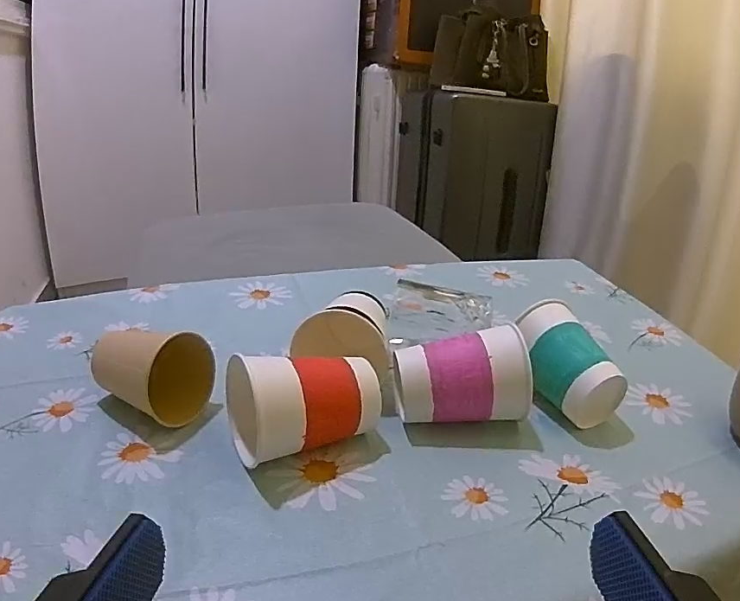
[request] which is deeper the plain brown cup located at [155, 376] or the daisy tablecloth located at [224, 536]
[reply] the plain brown cup
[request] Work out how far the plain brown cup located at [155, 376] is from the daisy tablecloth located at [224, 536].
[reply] 14.1 cm
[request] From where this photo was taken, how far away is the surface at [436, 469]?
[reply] 34.0 cm
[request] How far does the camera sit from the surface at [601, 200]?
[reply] 114.6 cm
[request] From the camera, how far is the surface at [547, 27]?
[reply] 130.2 cm
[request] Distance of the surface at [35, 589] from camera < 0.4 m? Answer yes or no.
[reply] yes
